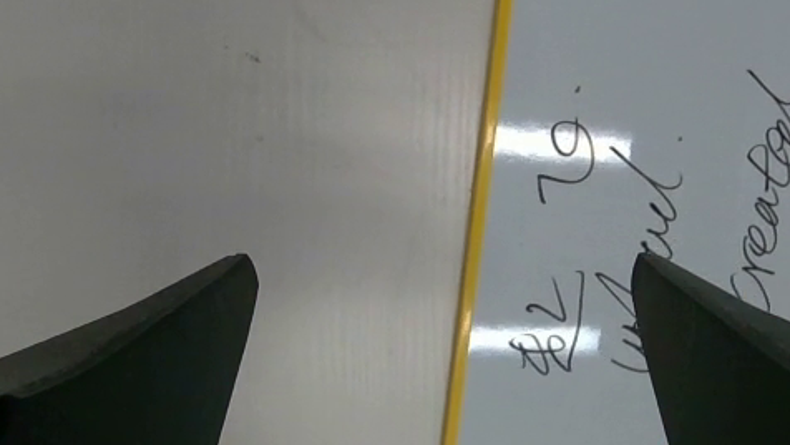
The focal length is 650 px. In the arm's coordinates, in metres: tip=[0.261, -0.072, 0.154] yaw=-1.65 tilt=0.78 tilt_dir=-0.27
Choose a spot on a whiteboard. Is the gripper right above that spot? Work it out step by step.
Whiteboard: pixel (701, 37)
Where the gripper would land: (384, 191)
Offset right in the image: about 0.151 m
Offset up in the image: about 0.071 m
Image right, in the arm's axes = (cos(yaw), sin(yaw)) = (cos(-1.65), sin(-1.65)) = (-0.079, -0.997)
Image up, in the arm's axes = (-sin(yaw), cos(yaw)) = (0.997, -0.079)
Move = offset right * image right + offset up * image up = 0.151 * (-0.079, -0.997) + 0.071 * (0.997, -0.079) = (0.059, -0.156) m
New position = tip + move = (0.261, -0.072) + (0.059, -0.156) = (0.320, -0.228) m
Length of the move = sqrt(0.059^2 + (-0.156)^2) = 0.167 m
Lined up (within 0.02 m)? 0.167 >= 0.02, so no
